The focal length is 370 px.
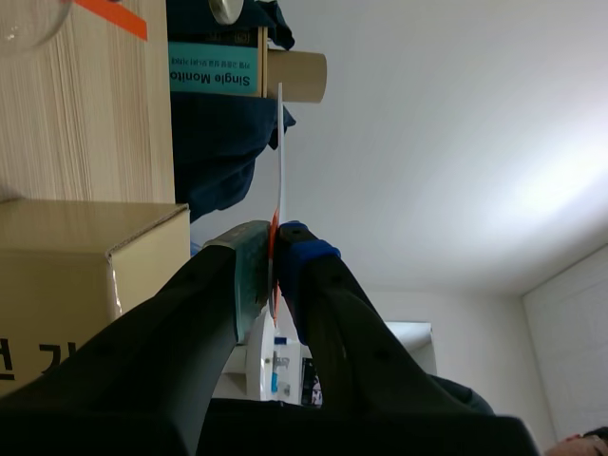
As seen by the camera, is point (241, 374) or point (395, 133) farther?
point (241, 374)

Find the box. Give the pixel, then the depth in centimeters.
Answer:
[77, 256], 14.2 centimeters

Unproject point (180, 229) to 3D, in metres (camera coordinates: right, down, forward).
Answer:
(-0.077, 0.002, 0.221)

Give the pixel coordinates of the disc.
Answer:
[279,143]

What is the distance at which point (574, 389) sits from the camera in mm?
1948

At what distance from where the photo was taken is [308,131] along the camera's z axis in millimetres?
1263

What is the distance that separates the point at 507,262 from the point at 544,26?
1.39 metres

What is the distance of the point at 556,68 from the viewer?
3.354 feet

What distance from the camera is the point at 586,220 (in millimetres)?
1620

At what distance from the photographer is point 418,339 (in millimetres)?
2493

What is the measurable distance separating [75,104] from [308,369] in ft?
7.60

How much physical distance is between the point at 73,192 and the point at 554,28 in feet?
3.74

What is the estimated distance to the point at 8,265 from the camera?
143 mm

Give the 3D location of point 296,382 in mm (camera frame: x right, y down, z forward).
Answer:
(-81, 974, 2304)

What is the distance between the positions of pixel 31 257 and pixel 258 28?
0.48m

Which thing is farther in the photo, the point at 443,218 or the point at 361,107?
the point at 443,218

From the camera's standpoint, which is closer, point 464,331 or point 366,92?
point 366,92

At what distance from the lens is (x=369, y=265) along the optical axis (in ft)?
7.05

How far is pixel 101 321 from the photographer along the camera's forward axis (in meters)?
0.15
